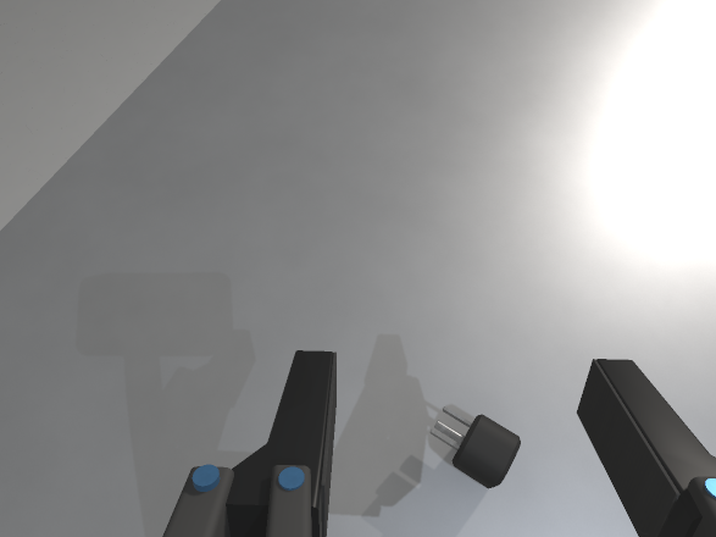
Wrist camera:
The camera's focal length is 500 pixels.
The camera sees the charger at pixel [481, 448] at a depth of 23.0 centimetres.
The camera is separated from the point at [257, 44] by 42.3 centimetres.
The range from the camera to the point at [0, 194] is 125.4 centimetres.
